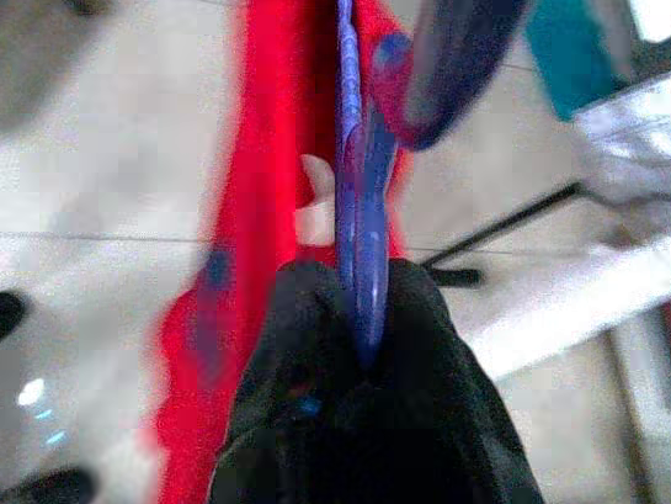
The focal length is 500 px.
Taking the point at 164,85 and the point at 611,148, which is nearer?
the point at 611,148

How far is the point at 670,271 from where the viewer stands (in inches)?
14.68

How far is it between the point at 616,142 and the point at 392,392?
460mm

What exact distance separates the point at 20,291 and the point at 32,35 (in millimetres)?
456

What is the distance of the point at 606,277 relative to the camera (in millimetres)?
402

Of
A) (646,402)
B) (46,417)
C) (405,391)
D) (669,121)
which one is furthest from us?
(646,402)

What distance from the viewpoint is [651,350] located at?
3.505 feet

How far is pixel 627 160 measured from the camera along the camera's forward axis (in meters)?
0.442

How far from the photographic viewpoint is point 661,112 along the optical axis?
392 mm

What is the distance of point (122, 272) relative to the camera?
0.749 m

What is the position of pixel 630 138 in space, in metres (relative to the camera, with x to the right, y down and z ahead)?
(0.248, -0.095, 0.424)

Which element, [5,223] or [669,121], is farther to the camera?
[5,223]

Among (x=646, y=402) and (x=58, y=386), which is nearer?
(x=58, y=386)

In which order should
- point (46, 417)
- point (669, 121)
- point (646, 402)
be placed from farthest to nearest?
point (646, 402)
point (46, 417)
point (669, 121)

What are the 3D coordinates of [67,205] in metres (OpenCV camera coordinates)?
(-0.415, -0.073, 0.749)

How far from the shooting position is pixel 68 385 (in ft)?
2.235

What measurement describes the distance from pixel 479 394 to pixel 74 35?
3.270 feet

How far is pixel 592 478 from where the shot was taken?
1.002m

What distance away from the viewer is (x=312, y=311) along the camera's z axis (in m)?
0.071

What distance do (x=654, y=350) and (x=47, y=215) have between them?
118.6 cm

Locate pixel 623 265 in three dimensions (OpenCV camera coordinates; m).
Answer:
(0.223, 0.010, 0.394)

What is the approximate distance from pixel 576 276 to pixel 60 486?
2.118 feet
